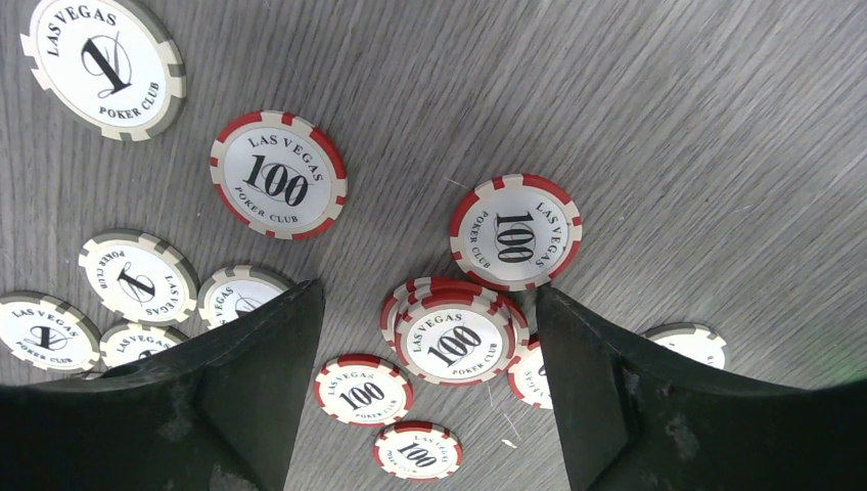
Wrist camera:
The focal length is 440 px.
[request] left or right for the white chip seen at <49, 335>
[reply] left
